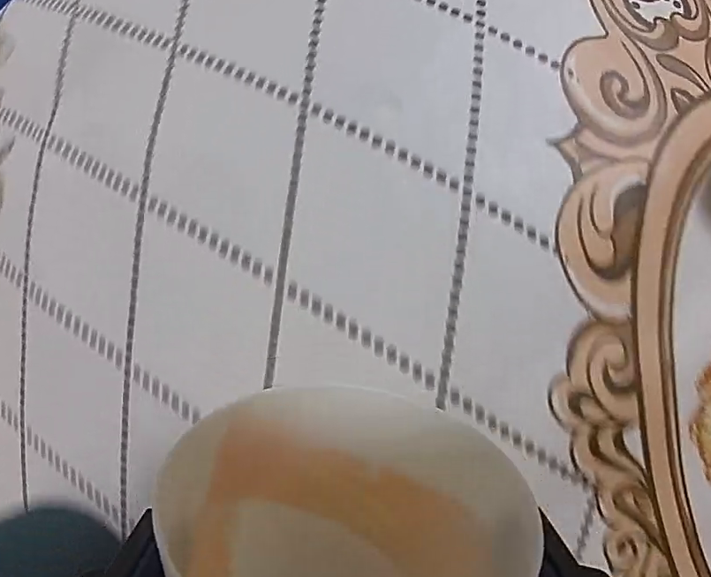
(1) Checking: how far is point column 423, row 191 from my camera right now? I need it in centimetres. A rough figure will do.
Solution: 17 centimetres
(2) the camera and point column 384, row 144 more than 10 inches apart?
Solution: nope
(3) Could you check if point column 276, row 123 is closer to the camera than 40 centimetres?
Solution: yep
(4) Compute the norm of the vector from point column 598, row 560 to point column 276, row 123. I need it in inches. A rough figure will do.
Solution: 7 inches
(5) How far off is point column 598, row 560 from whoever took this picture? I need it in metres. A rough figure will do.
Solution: 0.16 metres
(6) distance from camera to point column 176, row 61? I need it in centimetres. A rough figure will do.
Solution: 19 centimetres
